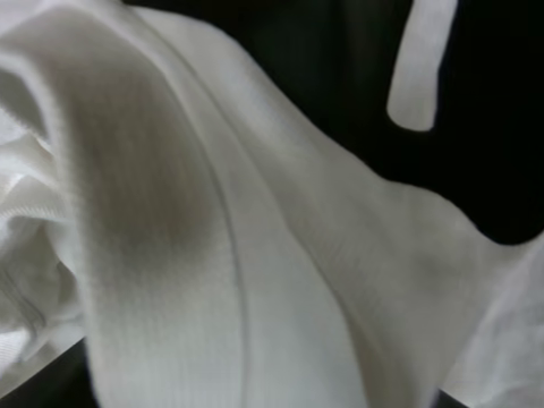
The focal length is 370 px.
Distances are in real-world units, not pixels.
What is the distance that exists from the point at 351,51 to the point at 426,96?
28 millimetres

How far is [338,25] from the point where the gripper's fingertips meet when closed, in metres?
0.096

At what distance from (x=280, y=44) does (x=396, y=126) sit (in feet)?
0.148

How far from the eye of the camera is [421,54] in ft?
0.395

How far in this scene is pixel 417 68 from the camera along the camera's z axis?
0.121 meters

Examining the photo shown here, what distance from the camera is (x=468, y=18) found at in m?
0.120

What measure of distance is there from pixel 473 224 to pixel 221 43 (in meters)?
0.100

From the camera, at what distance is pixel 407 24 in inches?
4.67

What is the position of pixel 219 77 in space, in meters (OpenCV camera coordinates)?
(-0.016, -0.038, 0.111)

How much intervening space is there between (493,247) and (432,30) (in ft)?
0.241

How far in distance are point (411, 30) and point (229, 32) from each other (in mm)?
57

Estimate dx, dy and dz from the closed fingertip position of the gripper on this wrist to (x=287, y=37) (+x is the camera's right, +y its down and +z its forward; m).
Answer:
(0.014, -0.086, 0.019)

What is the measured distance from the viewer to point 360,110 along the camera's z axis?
0.393 feet

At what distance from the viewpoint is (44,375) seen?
0.060m

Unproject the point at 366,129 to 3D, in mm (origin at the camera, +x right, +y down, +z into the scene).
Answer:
(30, -24, 121)

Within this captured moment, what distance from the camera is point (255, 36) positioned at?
11.3cm

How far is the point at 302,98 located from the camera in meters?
0.117

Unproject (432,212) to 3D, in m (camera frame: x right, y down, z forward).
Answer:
(0.052, 0.003, 0.126)

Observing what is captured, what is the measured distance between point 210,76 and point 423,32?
6.8cm

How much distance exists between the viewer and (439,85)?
12.2cm
